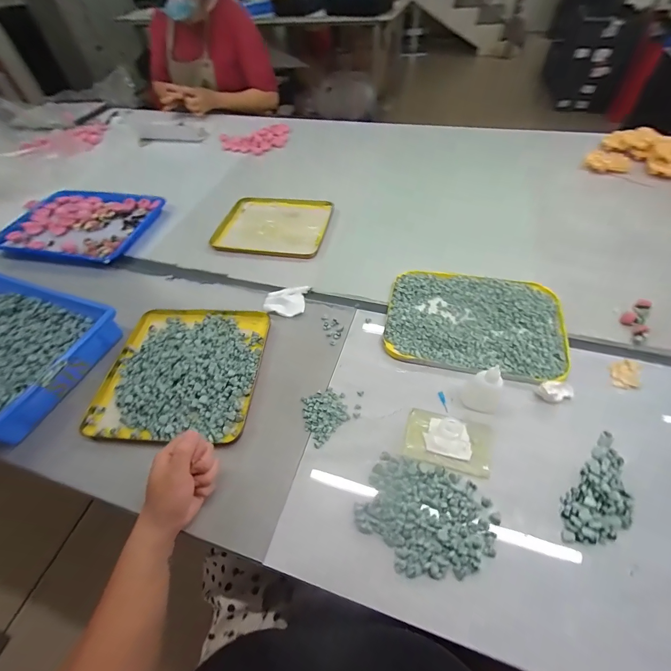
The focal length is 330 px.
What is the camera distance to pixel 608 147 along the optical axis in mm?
893

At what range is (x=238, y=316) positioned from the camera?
0.606 metres

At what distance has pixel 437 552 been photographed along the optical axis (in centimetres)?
36.6

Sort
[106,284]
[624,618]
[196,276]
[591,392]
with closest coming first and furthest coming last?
[624,618], [591,392], [196,276], [106,284]

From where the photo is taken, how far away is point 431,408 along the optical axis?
0.476 metres

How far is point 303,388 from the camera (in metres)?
0.516

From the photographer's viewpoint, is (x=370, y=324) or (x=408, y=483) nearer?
(x=408, y=483)

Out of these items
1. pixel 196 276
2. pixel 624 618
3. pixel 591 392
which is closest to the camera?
pixel 624 618

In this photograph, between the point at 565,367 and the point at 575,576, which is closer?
the point at 575,576

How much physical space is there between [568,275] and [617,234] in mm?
161

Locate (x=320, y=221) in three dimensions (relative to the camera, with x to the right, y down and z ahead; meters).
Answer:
(-0.035, -0.265, 0.773)

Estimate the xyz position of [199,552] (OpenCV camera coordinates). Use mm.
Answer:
(-260, 416, 638)

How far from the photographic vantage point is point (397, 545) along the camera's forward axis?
14.70 inches

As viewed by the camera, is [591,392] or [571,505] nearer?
[571,505]

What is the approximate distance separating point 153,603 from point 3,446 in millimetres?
339

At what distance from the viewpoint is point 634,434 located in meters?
0.419

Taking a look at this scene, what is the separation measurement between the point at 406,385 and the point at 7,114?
5.378 feet

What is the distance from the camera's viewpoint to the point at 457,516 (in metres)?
0.381

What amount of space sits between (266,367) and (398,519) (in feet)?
0.920

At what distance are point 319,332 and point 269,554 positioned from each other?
323 millimetres

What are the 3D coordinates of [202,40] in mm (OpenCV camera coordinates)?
(-463, -1027, 1161)

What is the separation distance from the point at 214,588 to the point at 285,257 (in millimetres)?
604

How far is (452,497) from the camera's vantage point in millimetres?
394
